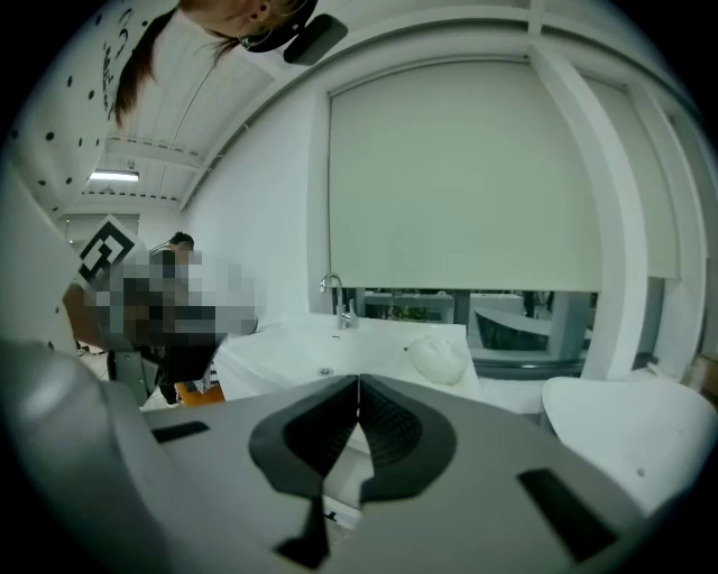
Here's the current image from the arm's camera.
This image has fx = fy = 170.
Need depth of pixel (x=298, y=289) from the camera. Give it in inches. 37.3 inches
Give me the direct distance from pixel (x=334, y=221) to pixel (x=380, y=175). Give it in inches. 15.2 inches
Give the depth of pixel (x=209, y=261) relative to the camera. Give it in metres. 1.688 metres
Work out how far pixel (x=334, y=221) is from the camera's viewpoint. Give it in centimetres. 100.6 centimetres
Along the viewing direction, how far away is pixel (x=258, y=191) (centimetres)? 108.0 centimetres
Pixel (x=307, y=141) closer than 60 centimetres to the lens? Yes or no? no
